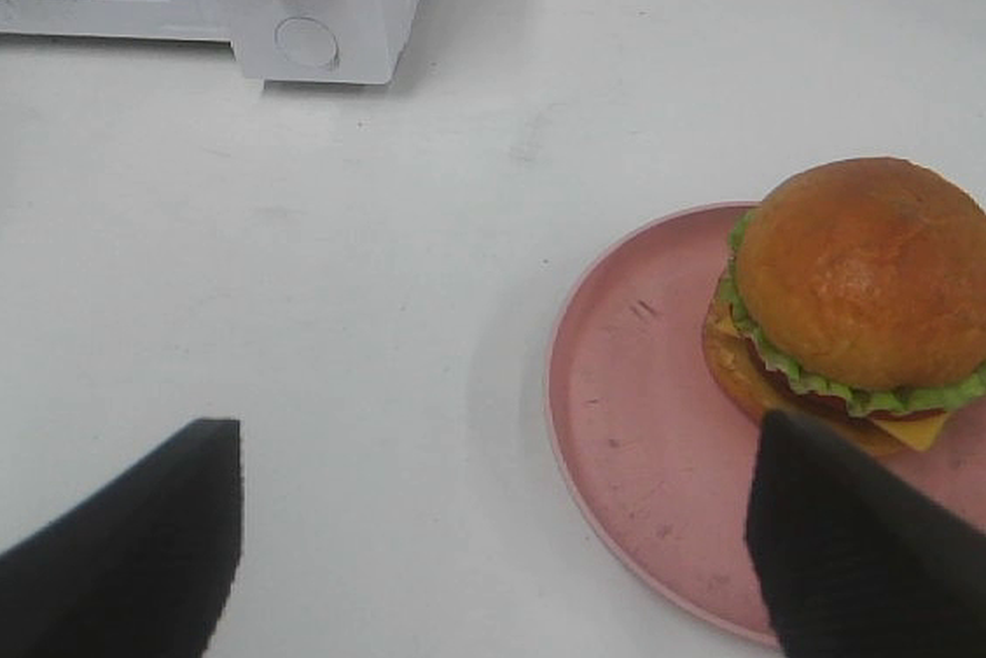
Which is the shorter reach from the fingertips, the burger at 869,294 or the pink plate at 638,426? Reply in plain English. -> Looks like the burger.
